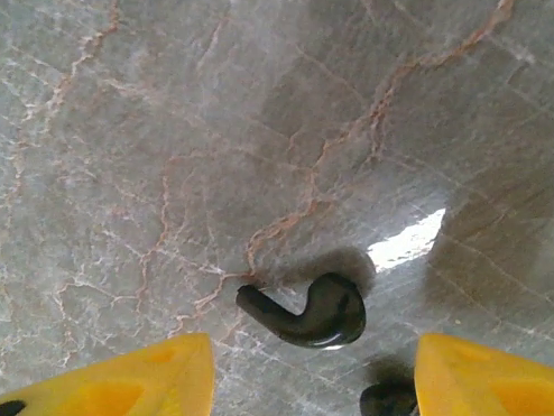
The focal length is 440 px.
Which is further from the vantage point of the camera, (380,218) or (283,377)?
(283,377)

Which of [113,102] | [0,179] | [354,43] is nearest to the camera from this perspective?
[354,43]

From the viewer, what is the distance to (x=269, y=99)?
0.273 feet

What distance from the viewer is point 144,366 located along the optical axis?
7.9 cm

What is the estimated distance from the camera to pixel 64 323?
0.498 ft

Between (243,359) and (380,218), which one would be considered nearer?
(380,218)

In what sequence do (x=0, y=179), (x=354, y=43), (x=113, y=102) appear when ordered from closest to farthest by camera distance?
(x=354, y=43) → (x=113, y=102) → (x=0, y=179)

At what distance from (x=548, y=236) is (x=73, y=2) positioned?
102 millimetres

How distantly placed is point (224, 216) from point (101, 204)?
34mm

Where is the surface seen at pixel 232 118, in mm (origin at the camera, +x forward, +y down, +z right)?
(88, -18, -9)

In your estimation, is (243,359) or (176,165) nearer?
(176,165)

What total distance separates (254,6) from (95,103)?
4.4cm

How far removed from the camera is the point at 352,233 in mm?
94

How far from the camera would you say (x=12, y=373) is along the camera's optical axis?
185 millimetres

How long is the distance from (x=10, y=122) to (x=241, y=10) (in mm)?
68

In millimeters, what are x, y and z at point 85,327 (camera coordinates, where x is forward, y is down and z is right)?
(149, 39, -62)

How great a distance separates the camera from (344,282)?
101mm

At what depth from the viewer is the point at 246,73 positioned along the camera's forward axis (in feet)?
0.269

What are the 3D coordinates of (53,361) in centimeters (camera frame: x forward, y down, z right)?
(16.9, 5.6, -8.1)

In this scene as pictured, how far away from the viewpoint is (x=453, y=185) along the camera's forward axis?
0.080 meters

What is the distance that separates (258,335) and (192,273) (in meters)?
0.026

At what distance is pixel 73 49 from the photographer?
0.300 ft

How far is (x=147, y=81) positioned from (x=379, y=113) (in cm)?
4.7
